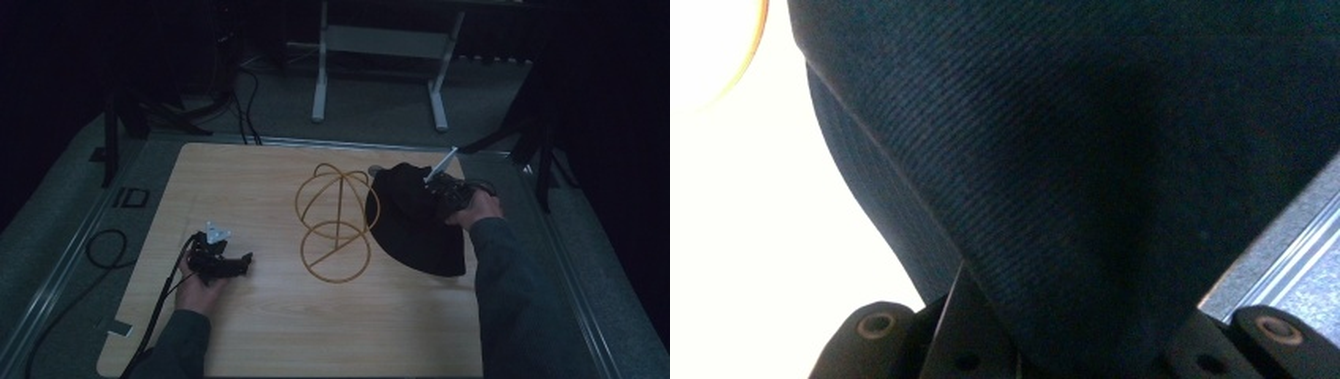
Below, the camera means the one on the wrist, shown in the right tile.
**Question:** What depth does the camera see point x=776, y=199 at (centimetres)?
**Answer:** 18.8 centimetres.

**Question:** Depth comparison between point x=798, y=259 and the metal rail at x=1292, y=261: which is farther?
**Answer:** The metal rail at x=1292, y=261.

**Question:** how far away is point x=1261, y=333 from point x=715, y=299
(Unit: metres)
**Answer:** 0.258 metres.

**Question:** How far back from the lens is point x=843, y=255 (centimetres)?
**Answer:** 19.6 centimetres.

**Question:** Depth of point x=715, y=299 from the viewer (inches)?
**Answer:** 7.8 inches.

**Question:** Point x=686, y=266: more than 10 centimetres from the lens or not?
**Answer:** Yes.

